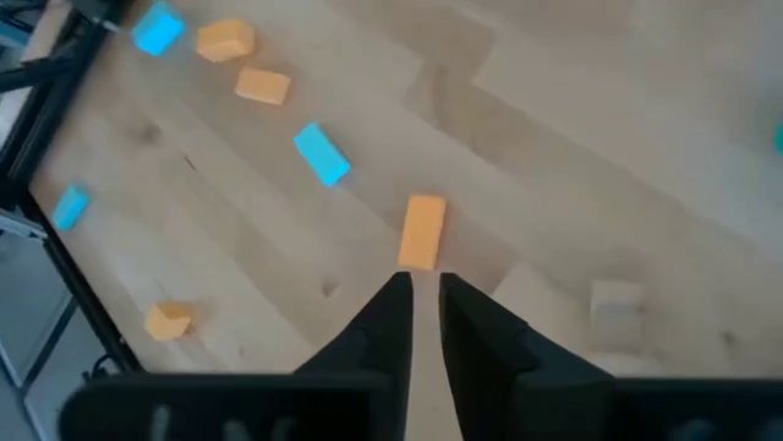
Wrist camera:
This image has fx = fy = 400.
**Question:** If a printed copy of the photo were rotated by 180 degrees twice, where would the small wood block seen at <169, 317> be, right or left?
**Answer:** Left.

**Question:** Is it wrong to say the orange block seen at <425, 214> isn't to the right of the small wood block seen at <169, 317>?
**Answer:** Yes.

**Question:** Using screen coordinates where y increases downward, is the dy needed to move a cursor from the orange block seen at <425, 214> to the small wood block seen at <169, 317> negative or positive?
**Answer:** Positive.

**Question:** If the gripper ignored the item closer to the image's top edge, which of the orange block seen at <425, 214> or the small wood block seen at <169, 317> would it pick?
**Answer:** The small wood block.

